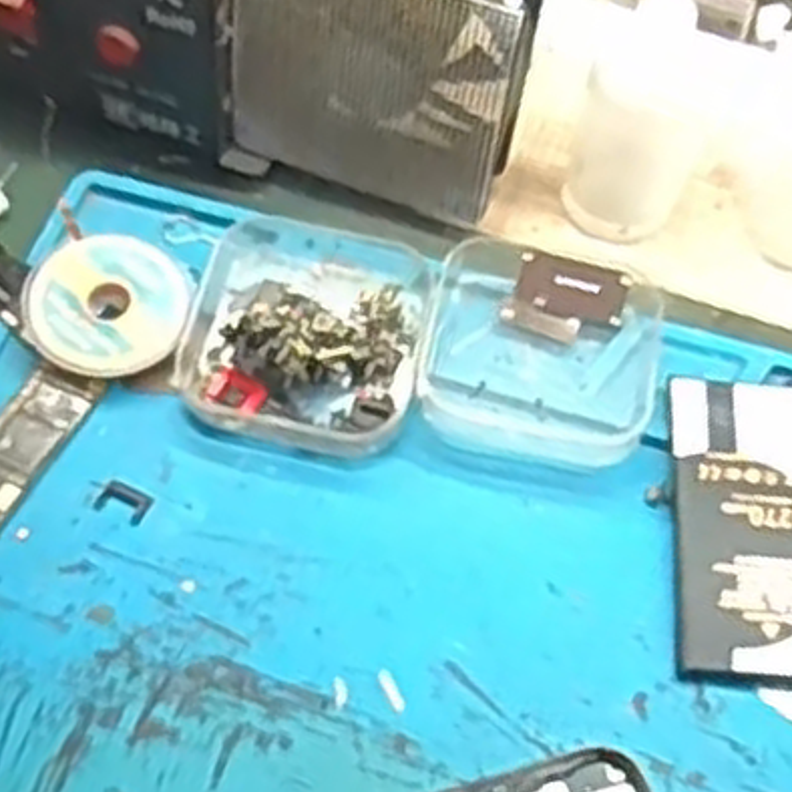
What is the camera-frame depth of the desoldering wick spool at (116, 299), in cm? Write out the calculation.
Opposite edges: (19, 307), (190, 307)
True span parallel to the image plane ≈ 4.7 cm
Span in the image = 190 - 19 = 171 px
Focal length ≈ 1410 px
Depth = focal length · true span / span in the image = 1410 · 4.7 / 171 = 38.8 cm
